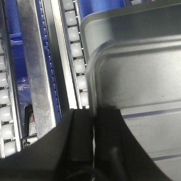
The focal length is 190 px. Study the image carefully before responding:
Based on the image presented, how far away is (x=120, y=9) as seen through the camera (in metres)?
0.377

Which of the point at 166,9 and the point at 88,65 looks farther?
the point at 166,9

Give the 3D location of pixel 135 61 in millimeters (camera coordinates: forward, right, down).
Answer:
(119, 29, -19)

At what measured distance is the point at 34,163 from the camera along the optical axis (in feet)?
0.197

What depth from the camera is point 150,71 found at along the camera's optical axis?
122 millimetres

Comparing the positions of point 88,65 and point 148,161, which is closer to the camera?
point 148,161

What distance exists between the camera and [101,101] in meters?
0.118

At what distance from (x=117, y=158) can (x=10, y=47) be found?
1.248 ft

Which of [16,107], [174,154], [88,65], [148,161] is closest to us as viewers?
[148,161]

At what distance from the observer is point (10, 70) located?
14.88 inches

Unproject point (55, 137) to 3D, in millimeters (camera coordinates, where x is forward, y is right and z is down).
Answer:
(81, -15, 20)

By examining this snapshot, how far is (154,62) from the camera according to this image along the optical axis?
4.75 inches

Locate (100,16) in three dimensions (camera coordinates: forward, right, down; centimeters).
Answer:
(37.6, 2.0, -15.1)

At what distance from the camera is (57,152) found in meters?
0.068

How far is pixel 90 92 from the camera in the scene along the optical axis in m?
0.114

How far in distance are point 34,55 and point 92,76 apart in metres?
0.265

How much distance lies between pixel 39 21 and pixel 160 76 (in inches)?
12.17

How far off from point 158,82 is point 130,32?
27.5cm

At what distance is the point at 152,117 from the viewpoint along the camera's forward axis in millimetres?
138

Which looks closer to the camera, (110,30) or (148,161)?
(148,161)

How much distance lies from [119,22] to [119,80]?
0.290 meters

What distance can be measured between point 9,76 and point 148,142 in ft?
1.023

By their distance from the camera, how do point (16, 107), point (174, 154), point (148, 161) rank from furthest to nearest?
point (16, 107) → point (174, 154) → point (148, 161)
